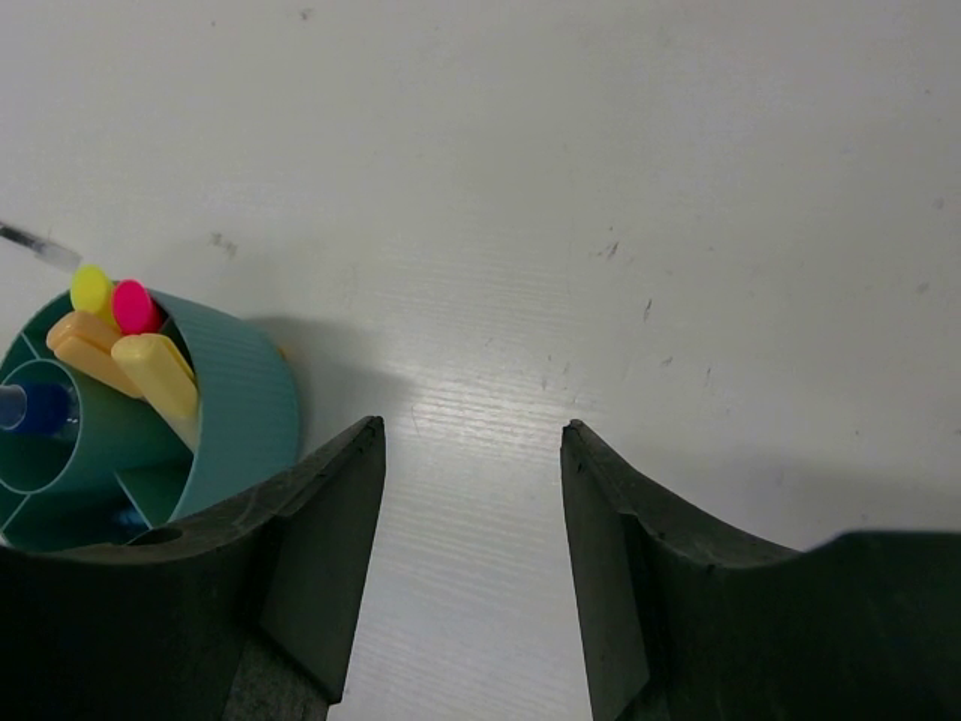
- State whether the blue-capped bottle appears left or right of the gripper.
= left
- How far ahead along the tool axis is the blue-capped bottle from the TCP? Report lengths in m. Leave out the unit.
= 0.061
